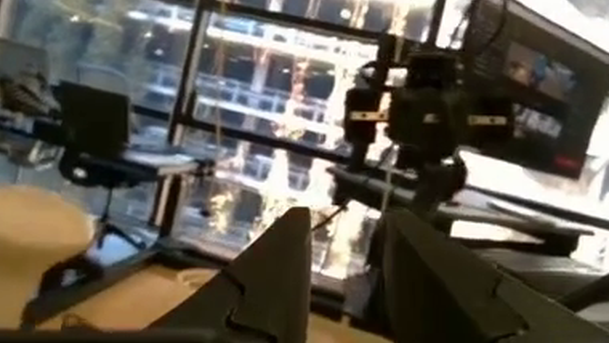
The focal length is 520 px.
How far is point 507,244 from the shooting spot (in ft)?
3.846

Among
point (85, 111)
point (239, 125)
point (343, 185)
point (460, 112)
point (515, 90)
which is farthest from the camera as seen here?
point (239, 125)

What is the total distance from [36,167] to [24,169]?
0.119 meters

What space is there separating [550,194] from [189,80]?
8.169 feet

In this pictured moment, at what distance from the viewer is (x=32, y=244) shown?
343 mm

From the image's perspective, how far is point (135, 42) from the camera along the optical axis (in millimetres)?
3643

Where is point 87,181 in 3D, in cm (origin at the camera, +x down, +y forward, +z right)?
(5.4, 277.2, -117.0)

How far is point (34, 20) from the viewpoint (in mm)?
3711

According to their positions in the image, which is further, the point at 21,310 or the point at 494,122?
the point at 494,122

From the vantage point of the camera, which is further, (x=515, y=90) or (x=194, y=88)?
(x=194, y=88)

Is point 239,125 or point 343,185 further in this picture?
point 239,125

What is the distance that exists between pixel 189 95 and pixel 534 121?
2.751 metres

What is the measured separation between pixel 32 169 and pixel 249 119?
4.878 ft

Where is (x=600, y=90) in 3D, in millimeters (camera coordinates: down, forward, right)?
(-222, 1411, 807)

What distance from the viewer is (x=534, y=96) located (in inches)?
50.01

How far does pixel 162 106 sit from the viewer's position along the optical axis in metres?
3.666

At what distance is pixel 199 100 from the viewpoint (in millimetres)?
3629

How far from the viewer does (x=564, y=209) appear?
10.747 ft

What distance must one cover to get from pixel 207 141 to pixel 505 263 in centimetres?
287.2

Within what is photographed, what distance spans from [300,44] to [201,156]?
1372 millimetres

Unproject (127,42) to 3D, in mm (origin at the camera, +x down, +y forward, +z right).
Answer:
(-929, 3652, -1276)

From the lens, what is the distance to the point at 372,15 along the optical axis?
337.6 cm

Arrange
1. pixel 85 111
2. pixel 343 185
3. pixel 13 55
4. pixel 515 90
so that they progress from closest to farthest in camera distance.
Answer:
pixel 515 90 → pixel 343 185 → pixel 85 111 → pixel 13 55
